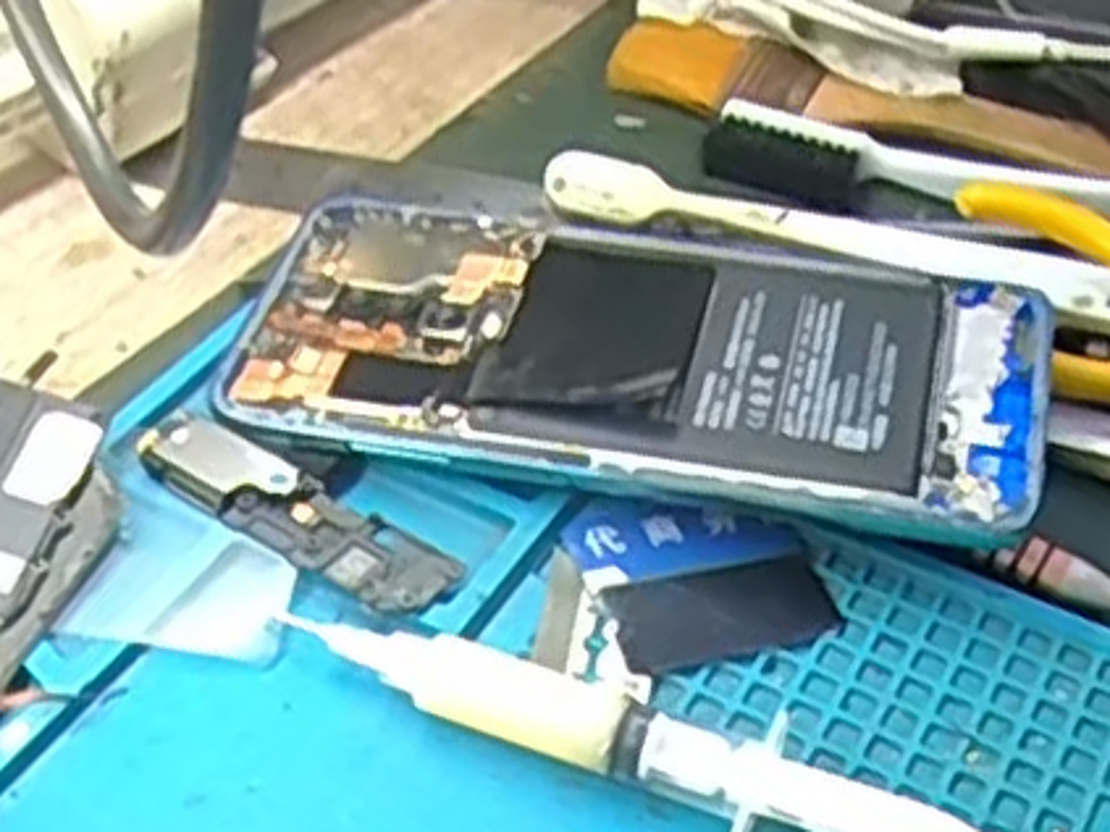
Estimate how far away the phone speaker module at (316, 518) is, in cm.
30.5
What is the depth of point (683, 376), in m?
0.326
